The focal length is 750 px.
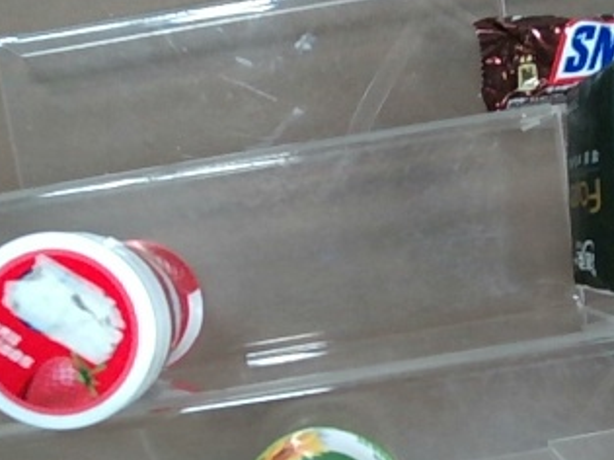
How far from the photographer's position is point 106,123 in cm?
38.3

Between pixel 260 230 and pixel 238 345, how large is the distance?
4.7cm

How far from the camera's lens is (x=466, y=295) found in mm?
293

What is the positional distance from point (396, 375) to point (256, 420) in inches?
1.75

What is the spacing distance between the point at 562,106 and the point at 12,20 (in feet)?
0.874

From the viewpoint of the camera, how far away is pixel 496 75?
13.35 inches

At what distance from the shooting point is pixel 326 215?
297mm

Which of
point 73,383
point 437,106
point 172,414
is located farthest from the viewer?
point 437,106

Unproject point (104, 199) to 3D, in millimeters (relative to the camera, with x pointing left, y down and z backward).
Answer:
(78, -11, -297)

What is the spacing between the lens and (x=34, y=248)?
20.7 centimetres

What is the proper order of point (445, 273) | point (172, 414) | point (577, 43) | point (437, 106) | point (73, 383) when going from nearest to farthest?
point (73, 383) → point (172, 414) → point (445, 273) → point (577, 43) → point (437, 106)

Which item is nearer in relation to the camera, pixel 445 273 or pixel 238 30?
pixel 445 273

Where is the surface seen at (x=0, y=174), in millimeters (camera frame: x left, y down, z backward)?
(151, -27, -385)

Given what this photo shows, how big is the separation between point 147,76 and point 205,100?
31 mm

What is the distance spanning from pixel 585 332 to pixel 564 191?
0.267ft

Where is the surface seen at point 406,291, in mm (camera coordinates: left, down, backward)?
(-40, 25, -296)

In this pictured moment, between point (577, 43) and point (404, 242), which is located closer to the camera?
point (404, 242)

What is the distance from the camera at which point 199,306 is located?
0.286 metres

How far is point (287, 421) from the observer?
224mm

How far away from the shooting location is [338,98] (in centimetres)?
37.7

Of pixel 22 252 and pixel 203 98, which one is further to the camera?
pixel 203 98

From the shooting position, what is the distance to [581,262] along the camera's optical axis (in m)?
0.262

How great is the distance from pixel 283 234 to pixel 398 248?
0.046m
